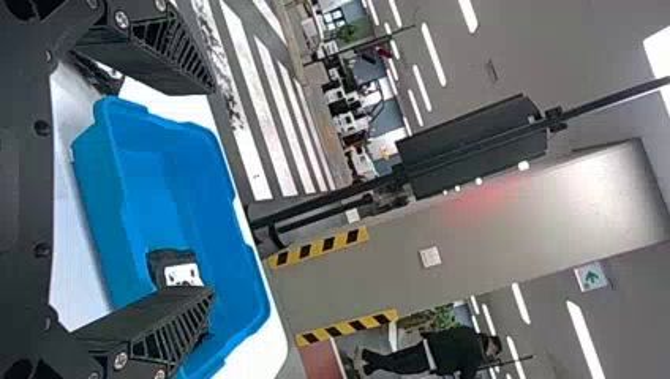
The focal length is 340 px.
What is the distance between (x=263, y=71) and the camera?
433.3 centimetres

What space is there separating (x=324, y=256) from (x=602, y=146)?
2214mm

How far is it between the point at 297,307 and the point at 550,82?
2.936m

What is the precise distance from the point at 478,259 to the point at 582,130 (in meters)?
1.503

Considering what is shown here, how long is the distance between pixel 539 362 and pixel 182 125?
7.560m

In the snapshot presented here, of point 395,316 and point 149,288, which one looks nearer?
point 149,288

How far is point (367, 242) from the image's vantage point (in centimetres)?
251.0

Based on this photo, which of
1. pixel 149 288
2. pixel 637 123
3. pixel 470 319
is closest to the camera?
pixel 149 288

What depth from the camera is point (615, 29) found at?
2.161 meters

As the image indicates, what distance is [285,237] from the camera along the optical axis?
3166mm

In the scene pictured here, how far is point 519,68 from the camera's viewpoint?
3.585 meters

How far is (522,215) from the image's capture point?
2.349 m

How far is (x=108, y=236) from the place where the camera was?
35.5 centimetres

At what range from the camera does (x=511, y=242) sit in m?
2.361

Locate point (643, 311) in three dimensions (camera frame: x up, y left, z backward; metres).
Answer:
(-1.030, -2.515, -2.826)

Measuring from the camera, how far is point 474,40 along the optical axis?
14.942ft

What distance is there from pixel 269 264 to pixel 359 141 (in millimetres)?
6141

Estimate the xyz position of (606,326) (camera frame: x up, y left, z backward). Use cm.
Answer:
(-143.5, -275.1, -352.4)

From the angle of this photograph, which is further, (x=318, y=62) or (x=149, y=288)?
(x=318, y=62)

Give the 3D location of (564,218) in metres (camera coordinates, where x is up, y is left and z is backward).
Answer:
(-0.209, -1.519, -2.305)

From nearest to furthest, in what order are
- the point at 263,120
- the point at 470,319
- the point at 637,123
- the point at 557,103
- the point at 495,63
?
the point at 637,123 < the point at 557,103 < the point at 263,120 < the point at 495,63 < the point at 470,319

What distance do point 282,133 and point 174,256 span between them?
12.788 ft

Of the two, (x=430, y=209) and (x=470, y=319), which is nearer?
(x=430, y=209)
